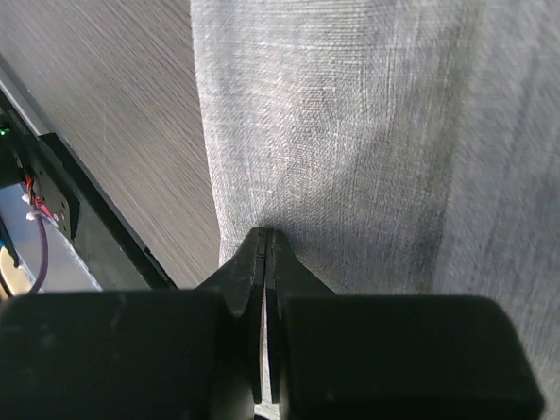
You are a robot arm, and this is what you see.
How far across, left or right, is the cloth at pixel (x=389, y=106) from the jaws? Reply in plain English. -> Measured left/right from the fingertips, the cloth at pixel (x=389, y=106) sits 3.3 cm right.
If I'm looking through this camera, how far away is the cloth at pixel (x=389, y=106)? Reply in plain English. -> The estimated depth of the cloth at pixel (x=389, y=106) from the camera is 9.6 cm.
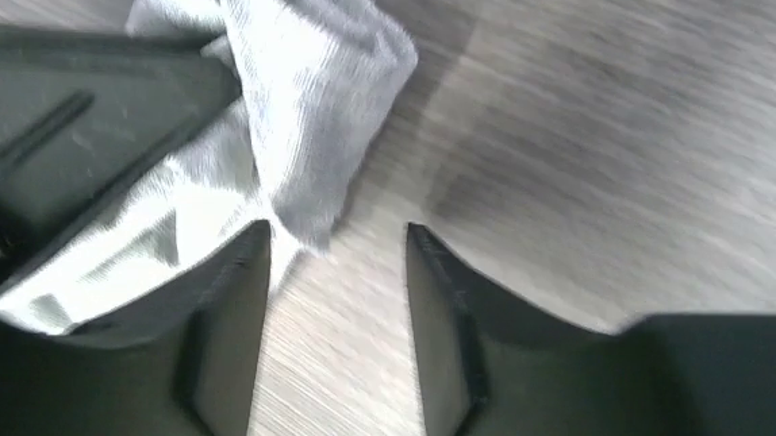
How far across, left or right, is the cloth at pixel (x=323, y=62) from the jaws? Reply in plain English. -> Measured left/right from the fingertips, the cloth at pixel (x=323, y=62) sits 0.2 cm left.
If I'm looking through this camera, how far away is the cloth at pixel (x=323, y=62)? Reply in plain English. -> The estimated depth of the cloth at pixel (x=323, y=62) from the camera is 12.1 cm.
